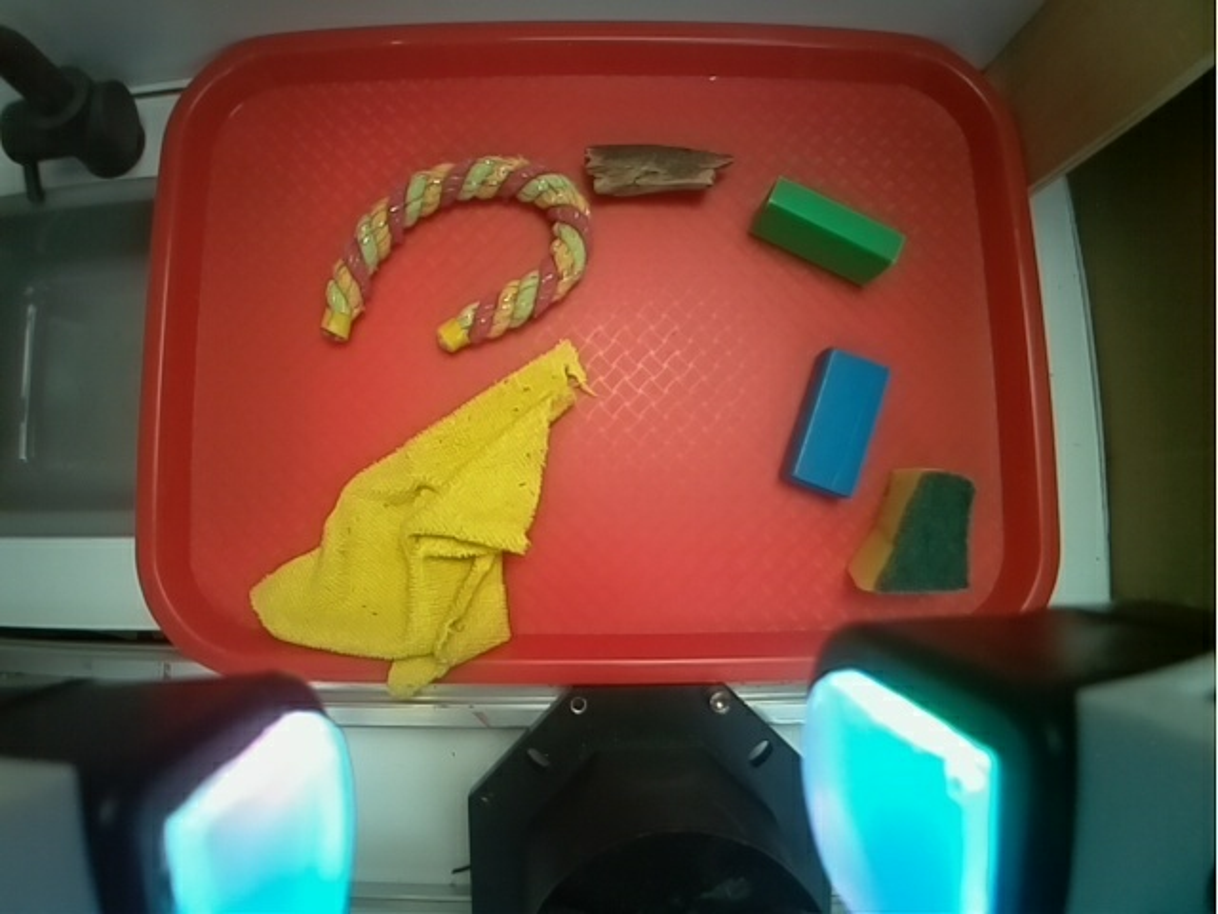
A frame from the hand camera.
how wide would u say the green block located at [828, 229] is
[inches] About 1.1 in
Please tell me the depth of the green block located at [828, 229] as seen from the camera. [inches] About 10.6 in
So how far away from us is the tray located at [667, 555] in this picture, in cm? About 28.1 cm
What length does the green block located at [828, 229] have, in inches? About 2.5 in
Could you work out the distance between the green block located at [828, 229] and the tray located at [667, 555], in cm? About 15.9 cm
